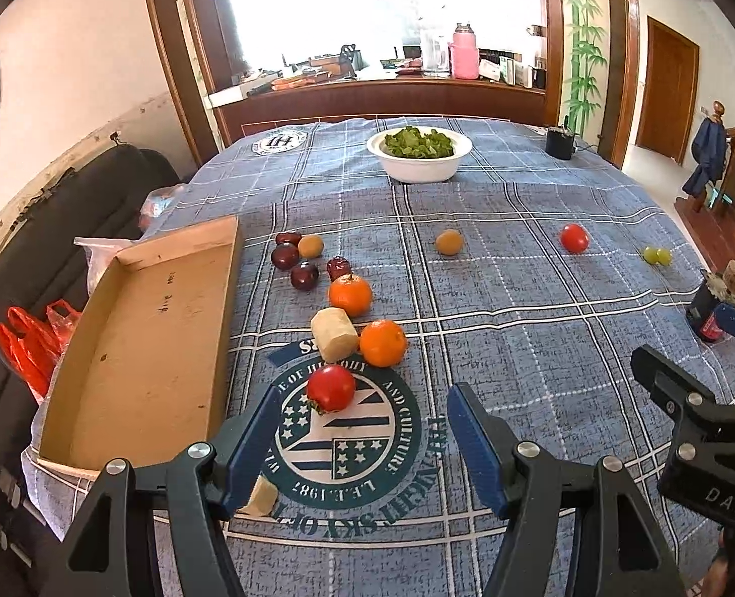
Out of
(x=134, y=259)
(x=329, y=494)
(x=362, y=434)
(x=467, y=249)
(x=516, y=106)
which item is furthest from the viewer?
(x=516, y=106)

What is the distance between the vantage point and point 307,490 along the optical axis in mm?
166

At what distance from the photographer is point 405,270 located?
0.293 metres

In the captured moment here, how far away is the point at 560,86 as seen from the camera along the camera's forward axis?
586 millimetres

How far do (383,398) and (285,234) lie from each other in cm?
21.4

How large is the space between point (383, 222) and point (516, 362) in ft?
0.703

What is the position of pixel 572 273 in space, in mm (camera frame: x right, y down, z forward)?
(212, -28, 270)

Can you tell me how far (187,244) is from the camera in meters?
0.350

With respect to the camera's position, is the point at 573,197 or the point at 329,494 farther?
the point at 573,197

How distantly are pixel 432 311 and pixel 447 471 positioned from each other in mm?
132

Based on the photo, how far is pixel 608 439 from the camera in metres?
0.154

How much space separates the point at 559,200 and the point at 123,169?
4.557 feet

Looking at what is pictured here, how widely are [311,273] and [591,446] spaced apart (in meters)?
0.271

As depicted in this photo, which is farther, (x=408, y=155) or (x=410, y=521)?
(x=408, y=155)

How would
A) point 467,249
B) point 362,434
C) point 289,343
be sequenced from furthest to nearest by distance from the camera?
point 467,249 > point 289,343 > point 362,434

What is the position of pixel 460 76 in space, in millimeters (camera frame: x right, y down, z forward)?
(263, -624, 680)

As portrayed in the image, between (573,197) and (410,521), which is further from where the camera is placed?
(573,197)

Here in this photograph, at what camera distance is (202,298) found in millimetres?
293

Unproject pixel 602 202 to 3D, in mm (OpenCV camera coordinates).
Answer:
(357, -148, 354)

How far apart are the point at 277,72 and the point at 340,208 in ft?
3.271

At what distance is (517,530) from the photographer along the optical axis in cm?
4.5

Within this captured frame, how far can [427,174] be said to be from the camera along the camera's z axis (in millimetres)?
382

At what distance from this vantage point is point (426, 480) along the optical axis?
0.540ft
